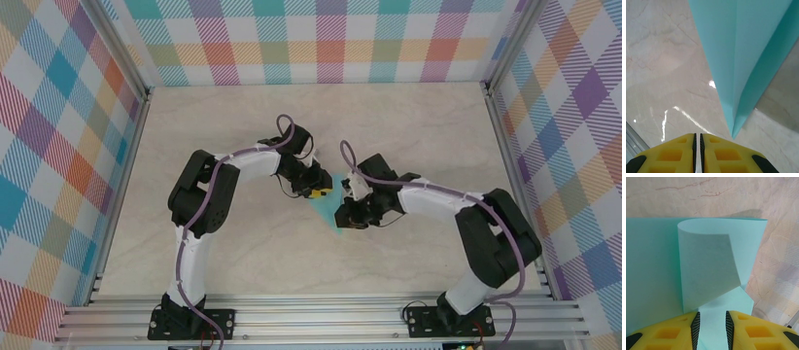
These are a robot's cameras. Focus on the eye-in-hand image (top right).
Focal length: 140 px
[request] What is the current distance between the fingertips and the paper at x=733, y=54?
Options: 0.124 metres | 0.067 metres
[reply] 0.067 metres
